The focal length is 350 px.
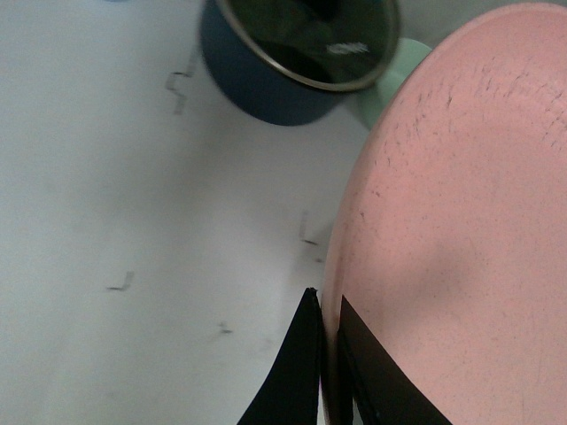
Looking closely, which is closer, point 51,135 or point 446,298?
point 446,298

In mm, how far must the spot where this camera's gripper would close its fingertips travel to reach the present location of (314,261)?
232

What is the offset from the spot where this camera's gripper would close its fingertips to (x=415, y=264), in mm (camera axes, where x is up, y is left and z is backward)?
(5, -38, -24)

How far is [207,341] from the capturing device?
0.283 meters

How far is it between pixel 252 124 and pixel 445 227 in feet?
0.776

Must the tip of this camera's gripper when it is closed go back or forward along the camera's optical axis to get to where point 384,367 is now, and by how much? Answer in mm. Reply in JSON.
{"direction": "back", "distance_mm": 31}

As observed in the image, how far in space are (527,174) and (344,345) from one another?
0.460ft

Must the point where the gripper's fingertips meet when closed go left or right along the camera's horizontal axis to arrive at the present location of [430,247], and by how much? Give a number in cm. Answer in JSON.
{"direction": "right", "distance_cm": 4.5}

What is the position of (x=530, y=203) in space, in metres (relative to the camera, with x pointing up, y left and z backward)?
(0.007, -0.113, -0.161)

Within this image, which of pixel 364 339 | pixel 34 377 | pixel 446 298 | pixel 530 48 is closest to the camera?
pixel 364 339

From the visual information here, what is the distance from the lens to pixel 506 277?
0.147m

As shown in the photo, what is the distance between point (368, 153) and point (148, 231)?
0.226m

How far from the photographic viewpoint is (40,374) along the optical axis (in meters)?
0.237

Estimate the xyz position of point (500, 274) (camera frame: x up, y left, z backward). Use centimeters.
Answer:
(-2.4, -9.0, -14.5)

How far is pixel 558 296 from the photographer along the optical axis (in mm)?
161

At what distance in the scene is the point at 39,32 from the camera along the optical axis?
275 millimetres

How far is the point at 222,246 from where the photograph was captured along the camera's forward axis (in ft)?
0.990

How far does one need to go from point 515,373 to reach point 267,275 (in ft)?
0.659

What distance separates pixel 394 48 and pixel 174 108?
0.630 feet

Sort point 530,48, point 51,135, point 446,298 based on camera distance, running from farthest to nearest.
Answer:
point 51,135
point 530,48
point 446,298

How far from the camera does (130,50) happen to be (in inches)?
11.83

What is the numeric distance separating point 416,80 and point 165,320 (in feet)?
0.795

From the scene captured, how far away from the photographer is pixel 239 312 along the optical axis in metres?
0.297

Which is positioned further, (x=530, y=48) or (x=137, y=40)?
(x=137, y=40)

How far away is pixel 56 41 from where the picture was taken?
279 mm

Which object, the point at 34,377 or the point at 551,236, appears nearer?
the point at 551,236

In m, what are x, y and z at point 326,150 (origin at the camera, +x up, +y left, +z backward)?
(0.069, -0.044, -0.361)
